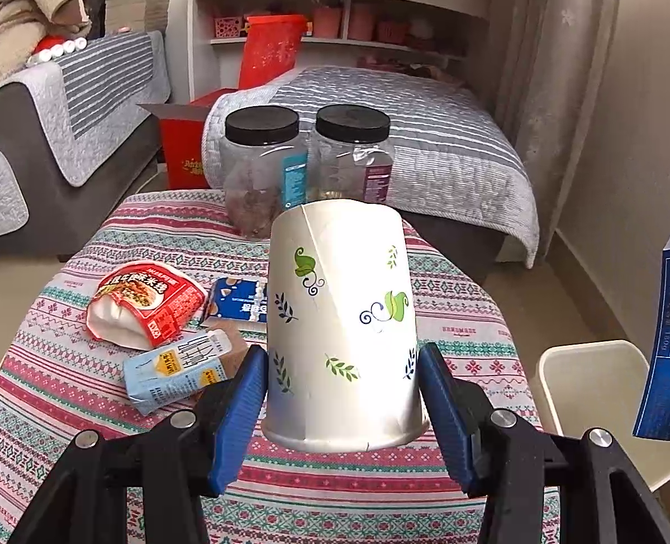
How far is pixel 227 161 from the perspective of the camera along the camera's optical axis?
0.401m

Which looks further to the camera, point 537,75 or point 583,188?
point 583,188

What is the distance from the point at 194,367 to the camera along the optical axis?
271 mm

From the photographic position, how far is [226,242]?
447 millimetres

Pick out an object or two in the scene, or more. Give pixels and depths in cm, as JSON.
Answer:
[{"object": "small blue packet", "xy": [239, 304], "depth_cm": 35.2}, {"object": "red snack packet", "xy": [144, 306], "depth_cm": 29.6}, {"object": "white paper cup", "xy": [345, 323], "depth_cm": 10.1}, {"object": "pale blue drink carton", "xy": [177, 371], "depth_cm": 26.7}, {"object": "patterned tablecloth", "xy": [295, 541], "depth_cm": 20.5}]

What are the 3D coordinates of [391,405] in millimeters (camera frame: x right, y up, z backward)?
(17, -41, -99)

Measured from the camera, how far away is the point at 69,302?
1.134ft

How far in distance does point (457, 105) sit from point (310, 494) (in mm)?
751

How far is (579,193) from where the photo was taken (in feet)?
2.534

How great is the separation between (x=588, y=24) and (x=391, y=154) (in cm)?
56.2

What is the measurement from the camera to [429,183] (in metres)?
0.514

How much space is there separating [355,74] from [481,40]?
0.536m

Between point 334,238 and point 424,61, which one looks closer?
point 334,238

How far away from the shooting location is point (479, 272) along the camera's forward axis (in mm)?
658

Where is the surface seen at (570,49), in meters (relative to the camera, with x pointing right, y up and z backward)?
(0.467, 0.444, -0.458)

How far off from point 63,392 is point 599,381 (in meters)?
0.706

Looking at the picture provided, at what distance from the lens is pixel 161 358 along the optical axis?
0.909 feet

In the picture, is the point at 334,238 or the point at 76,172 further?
the point at 76,172
